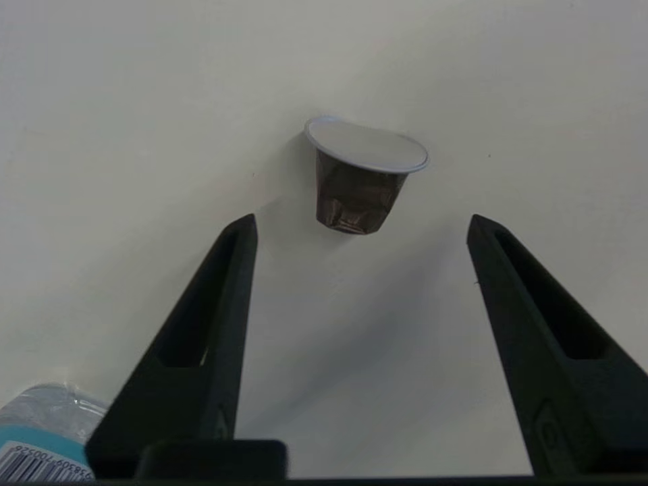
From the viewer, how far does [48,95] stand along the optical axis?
13.6 centimetres

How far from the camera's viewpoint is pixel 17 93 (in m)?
0.136

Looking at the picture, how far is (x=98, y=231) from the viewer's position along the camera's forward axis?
0.147 metres

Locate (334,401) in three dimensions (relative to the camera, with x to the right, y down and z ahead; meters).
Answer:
(0.004, 0.061, 0.166)

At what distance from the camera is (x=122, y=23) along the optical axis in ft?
0.433

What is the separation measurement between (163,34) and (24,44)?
4.1cm

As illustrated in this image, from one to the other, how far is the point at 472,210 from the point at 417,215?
0.019 meters

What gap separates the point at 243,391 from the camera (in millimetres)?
164

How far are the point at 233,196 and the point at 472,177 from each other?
0.080m

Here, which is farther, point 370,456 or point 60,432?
point 370,456

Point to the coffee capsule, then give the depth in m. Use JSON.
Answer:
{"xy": [362, 182], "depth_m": 0.120}

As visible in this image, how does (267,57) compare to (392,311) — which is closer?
(267,57)

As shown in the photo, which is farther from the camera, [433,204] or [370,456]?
[370,456]

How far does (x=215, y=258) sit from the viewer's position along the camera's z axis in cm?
10.9

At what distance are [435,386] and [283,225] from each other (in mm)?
85

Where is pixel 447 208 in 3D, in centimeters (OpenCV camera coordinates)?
(4.3, -1.2, 14.8)

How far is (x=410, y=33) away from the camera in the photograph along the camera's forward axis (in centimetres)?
13.5

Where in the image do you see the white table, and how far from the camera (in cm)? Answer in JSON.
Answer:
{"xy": [572, 101], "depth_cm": 14.1}

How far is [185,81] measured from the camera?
5.39 inches
